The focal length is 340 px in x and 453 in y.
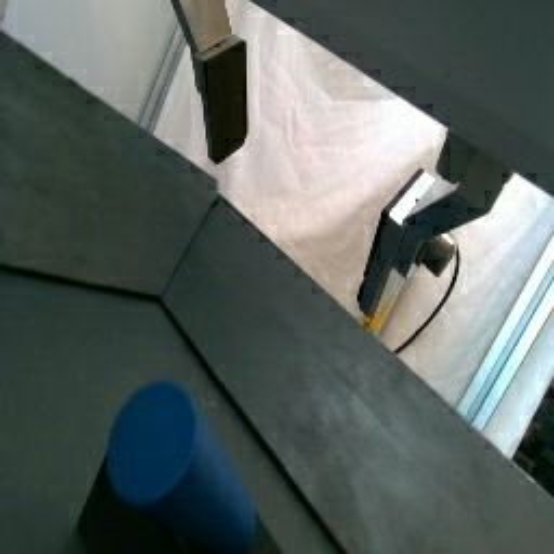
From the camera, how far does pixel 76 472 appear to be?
247 millimetres

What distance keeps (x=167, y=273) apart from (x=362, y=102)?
1.489 ft

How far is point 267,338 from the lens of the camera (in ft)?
1.610

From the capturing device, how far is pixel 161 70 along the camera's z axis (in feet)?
3.061

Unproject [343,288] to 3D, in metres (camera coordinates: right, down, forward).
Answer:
(0.131, 0.013, 0.612)

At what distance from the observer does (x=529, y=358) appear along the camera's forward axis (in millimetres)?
464

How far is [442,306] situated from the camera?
522mm

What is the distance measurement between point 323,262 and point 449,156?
54.2 cm

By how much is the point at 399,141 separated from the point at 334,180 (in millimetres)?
127

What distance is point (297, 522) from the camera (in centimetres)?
35.1

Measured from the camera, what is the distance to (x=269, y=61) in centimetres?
78.8

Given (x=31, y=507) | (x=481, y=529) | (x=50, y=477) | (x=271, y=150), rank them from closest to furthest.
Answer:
1. (x=31, y=507)
2. (x=50, y=477)
3. (x=481, y=529)
4. (x=271, y=150)

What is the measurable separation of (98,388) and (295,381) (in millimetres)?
238

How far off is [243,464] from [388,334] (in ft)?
1.044

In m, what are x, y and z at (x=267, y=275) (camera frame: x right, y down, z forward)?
(-0.005, -0.004, 0.558)

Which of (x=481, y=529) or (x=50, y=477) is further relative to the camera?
(x=481, y=529)

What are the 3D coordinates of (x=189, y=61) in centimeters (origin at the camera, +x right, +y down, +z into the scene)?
(-22.2, -44.7, 92.1)

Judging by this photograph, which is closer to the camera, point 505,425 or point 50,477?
point 50,477

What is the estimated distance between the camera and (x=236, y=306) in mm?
524

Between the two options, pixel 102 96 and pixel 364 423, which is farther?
pixel 102 96

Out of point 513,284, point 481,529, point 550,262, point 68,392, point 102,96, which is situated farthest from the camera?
point 102,96

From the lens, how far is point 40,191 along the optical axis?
1.308 feet

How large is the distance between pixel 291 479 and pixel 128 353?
217mm
